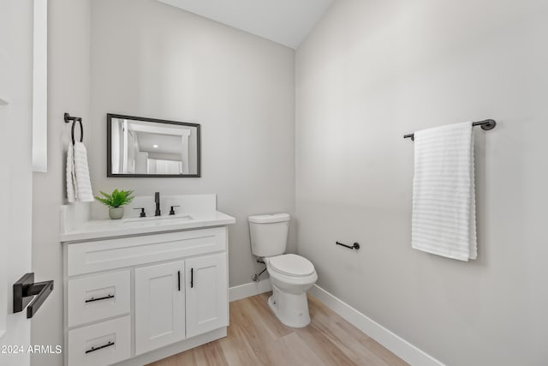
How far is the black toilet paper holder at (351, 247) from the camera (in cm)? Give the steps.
Edges: (335, 244), (359, 245)
Actual span: about 19.3 cm
Apparent span = sqrt((359 - 335)^2 + (245 - 244)^2) = 24 px
Focal length: about 220 px
Distance = focal length * actual span / apparent span = 220 * 19.3 / 24 = 176.9 cm
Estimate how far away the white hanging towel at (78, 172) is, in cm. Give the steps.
Edges: (76, 141), (81, 202)
Actual span: about 35.6 cm
Apparent span = sqrt((81 - 76)^2 + (202 - 141)^2) = 61 px
Distance = focal length * actual span / apparent span = 220 * 35.6 / 61 = 128.4 cm
